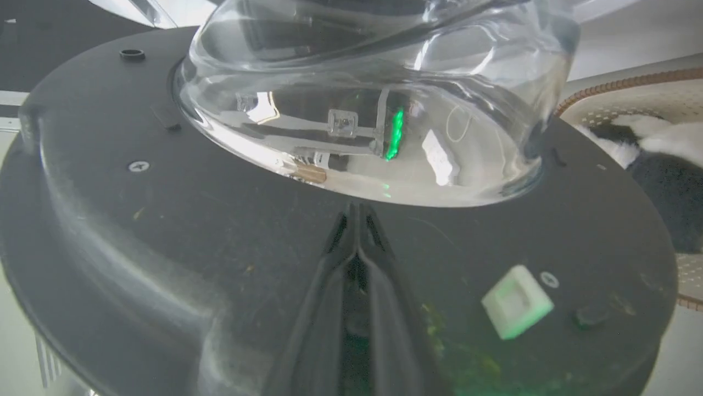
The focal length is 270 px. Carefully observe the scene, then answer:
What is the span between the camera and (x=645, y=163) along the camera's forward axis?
1.025 feet

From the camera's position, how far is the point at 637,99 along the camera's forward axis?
33.6cm

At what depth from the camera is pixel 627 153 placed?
332 mm

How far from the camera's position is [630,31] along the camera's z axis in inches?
11.51

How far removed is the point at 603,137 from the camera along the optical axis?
354mm

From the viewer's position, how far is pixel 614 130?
13.99 inches
